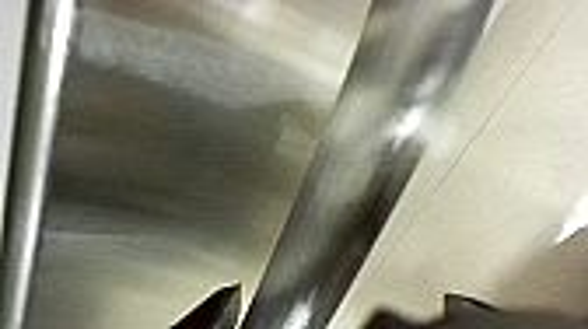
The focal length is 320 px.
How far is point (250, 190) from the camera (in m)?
0.232
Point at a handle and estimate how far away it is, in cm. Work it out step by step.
Position in the image: (369, 166)
Edge pixels: (320, 144), (404, 178)
Size in pixels = √((404 − 320)² + (178 − 144)²) = 91 px
Physical size ≈ 4.3 cm
Distance from the camera = focal length × physical size ÷ size in pixels = 320 × 4.3 ÷ 91 = 15.1 cm
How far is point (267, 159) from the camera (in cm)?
21.9
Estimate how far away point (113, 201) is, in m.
0.187
